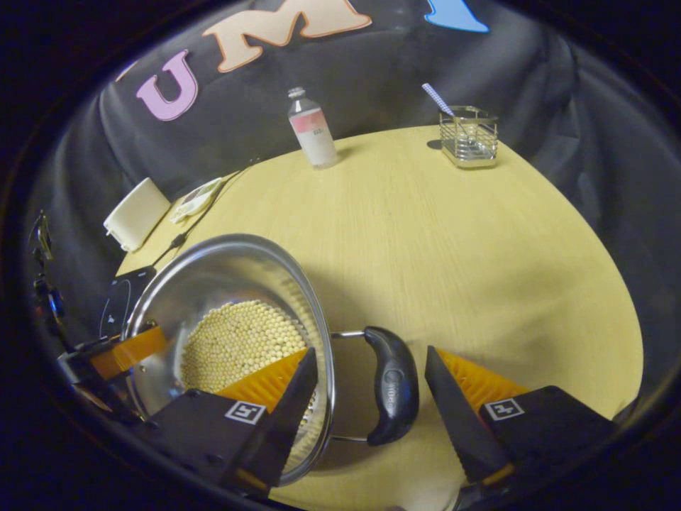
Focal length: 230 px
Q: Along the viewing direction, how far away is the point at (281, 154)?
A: 57.3 centimeters
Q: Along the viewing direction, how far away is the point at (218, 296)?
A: 24.3 centimeters
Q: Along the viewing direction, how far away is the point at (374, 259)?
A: 24.5 centimeters
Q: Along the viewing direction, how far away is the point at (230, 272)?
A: 22.4 centimeters
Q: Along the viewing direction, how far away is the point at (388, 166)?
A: 36.6 centimeters
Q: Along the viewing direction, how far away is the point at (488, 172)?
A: 28.4 centimeters
